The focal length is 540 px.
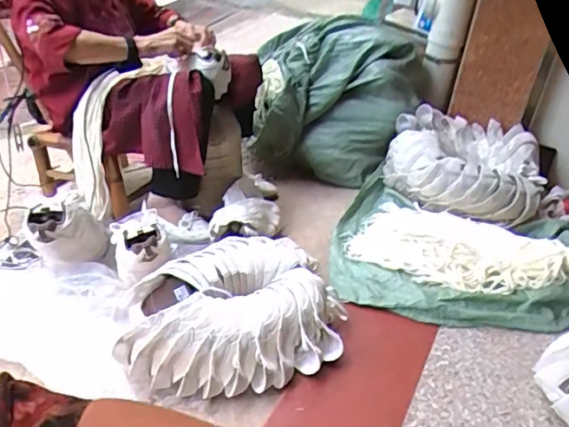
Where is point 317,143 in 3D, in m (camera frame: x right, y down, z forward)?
(0.099, -0.212, 1.630)

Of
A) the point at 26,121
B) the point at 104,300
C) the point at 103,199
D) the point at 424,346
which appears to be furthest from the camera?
the point at 26,121

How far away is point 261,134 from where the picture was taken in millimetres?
1681

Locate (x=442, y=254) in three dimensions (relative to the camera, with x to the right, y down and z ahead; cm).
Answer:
(38.3, 10.0, 130.1)

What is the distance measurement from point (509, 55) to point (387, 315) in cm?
84.1

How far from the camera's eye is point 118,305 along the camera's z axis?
1228 mm

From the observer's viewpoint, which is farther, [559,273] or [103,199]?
[103,199]

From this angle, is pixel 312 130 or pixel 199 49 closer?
pixel 199 49

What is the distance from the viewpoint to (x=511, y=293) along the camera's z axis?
1.23m

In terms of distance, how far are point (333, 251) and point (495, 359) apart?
44.0cm

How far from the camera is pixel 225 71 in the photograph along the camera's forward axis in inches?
52.14

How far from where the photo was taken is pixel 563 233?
54.16 inches

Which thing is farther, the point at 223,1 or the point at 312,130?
the point at 223,1

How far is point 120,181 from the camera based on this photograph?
1.56 metres

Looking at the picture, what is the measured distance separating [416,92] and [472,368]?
0.86 meters

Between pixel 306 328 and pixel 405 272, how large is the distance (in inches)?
13.74

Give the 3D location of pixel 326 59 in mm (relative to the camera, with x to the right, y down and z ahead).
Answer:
(121, -443, 1548)

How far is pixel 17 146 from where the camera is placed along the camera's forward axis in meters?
1.89

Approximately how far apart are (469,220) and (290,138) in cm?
58.8

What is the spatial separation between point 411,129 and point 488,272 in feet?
1.53

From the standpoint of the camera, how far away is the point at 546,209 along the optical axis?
149.9cm

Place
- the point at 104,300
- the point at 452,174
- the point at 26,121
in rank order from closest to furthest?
the point at 104,300 < the point at 452,174 < the point at 26,121

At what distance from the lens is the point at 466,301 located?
3.983 ft
